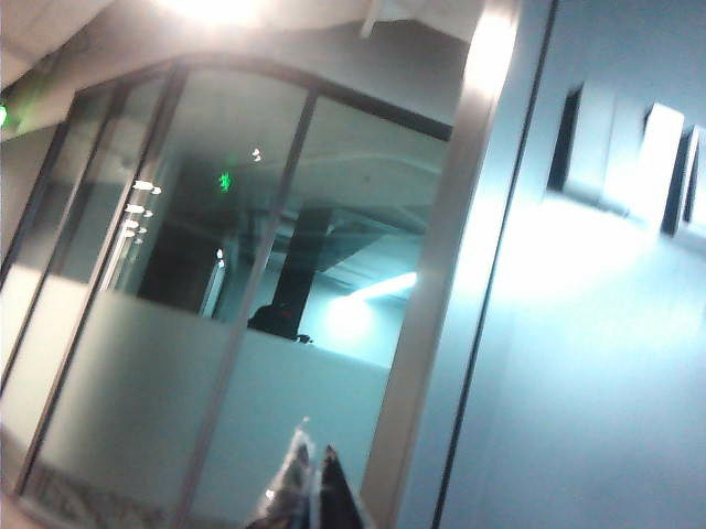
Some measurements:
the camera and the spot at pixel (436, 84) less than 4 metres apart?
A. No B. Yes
B. Yes
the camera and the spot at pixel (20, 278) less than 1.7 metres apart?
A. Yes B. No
B. No
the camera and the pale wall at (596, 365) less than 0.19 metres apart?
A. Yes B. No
B. No
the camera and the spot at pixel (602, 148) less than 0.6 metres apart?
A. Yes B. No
A. Yes
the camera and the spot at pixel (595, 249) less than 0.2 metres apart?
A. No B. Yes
A. No
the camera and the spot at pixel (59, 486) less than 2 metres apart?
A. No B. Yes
A. No
